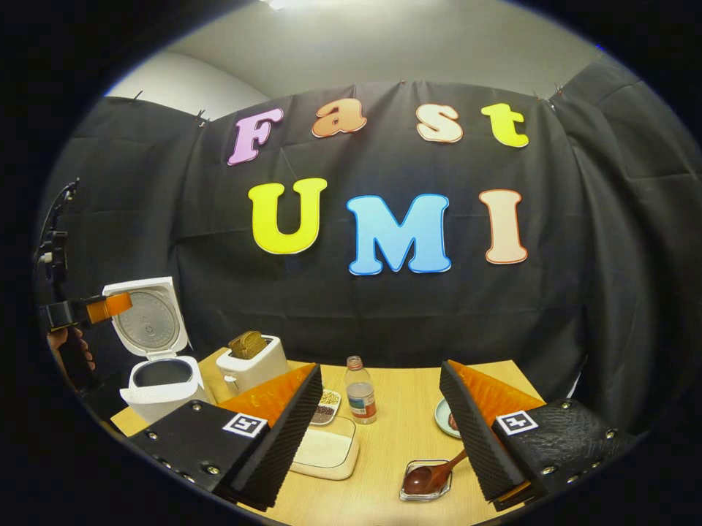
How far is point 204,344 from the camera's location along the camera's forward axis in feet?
3.082

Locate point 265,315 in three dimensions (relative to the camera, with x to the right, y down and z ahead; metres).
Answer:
(-0.351, 0.236, 0.897)

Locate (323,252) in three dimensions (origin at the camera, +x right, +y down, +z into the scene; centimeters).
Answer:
(-9.8, -4.3, 83.9)

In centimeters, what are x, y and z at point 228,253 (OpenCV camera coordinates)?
(-52.9, -4.9, 91.9)

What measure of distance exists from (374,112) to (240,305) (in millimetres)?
1074

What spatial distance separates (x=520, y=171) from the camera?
2.175 feet

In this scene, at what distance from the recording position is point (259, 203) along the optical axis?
871 mm

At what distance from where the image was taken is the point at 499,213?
0.694 meters

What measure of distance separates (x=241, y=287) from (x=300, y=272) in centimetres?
29.1

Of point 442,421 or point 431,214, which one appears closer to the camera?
point 442,421

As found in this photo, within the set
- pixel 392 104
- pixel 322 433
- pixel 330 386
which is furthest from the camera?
pixel 392 104

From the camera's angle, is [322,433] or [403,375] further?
[403,375]

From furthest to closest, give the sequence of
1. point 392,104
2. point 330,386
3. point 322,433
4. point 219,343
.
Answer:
1. point 219,343
2. point 392,104
3. point 330,386
4. point 322,433

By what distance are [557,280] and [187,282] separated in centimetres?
154.6

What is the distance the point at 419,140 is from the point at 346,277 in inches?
25.27

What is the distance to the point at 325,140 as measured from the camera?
826 millimetres

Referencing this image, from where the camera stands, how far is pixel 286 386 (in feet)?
0.364

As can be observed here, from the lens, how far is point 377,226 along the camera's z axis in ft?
2.615

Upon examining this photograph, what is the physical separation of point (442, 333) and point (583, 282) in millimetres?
628

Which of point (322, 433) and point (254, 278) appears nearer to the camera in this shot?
point (322, 433)

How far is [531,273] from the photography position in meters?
0.660

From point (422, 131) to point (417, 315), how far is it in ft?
2.598

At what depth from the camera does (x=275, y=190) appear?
85.7 centimetres
